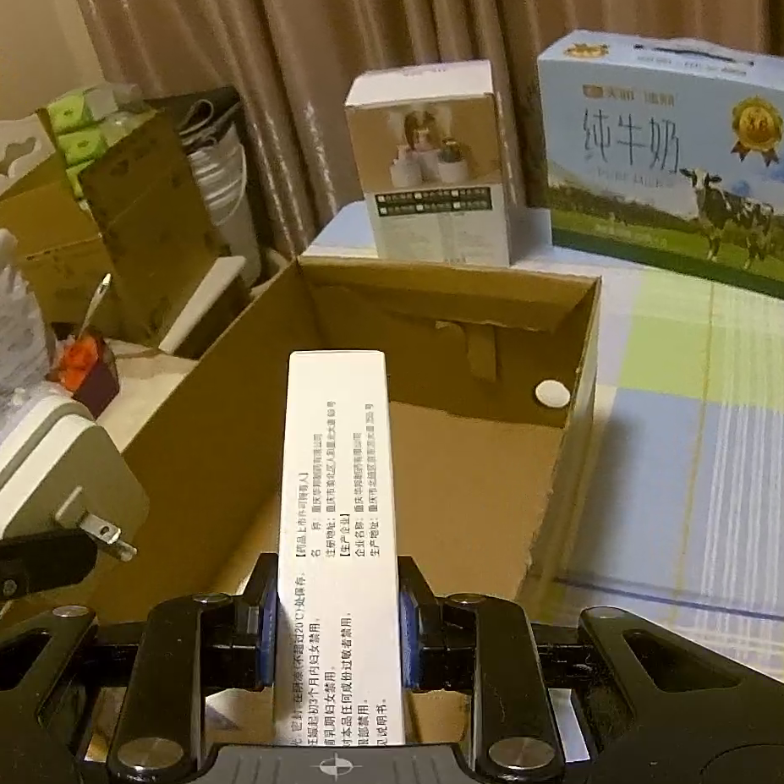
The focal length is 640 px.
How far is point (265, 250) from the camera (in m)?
1.797
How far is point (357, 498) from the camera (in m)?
0.128
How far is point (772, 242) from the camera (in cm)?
44.6
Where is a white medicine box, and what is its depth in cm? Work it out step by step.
Pixel: (337, 511)
Edges: (277, 548), (397, 548)
Size in pixels = 397 - 277 = 120 px
Physical size: about 2.3 cm
Distance from the camera = focal length * physical size / size in pixels = 640 * 2.3 / 120 = 12.3 cm
